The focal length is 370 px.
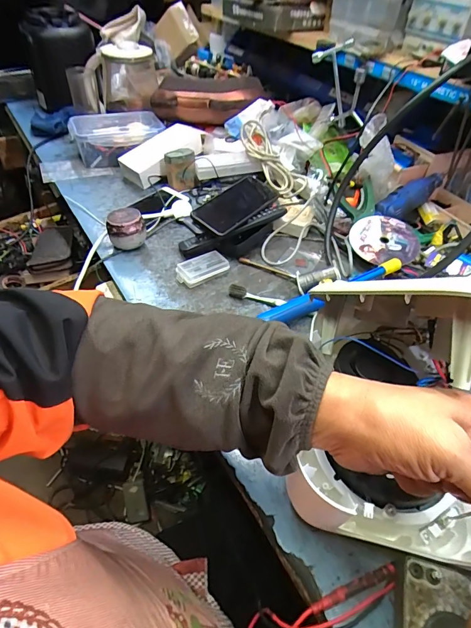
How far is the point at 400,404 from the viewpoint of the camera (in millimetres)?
239

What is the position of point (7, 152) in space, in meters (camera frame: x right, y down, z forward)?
(-0.733, -0.517, 1.195)

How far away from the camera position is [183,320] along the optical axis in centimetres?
30.2

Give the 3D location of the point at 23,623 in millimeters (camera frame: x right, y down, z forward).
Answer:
(-106, 155, 186)

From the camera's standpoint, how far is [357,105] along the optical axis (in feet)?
2.44

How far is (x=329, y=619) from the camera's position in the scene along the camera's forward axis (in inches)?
12.36

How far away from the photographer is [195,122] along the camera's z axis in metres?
0.88

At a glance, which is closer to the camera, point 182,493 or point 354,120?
point 354,120

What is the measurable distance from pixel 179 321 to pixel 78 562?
18.5 cm

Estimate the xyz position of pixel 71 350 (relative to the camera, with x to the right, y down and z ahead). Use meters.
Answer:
(-0.123, 0.027, 0.278)

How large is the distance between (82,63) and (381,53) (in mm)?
590

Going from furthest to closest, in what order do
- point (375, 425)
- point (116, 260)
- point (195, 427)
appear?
point (116, 260)
point (195, 427)
point (375, 425)

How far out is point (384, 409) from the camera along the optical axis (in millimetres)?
236

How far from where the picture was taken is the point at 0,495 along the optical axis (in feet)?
0.76

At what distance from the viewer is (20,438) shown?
0.812 ft

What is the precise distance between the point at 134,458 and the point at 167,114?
100.8 cm

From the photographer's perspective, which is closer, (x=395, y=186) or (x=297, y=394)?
(x=297, y=394)

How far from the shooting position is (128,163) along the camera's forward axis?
2.837 ft

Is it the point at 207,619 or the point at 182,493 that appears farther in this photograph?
the point at 182,493

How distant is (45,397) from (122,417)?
0.06 m

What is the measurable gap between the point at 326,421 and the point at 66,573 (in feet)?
0.65

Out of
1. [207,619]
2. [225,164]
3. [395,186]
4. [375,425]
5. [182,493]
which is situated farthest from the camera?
[182,493]

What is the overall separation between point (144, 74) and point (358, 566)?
1151mm
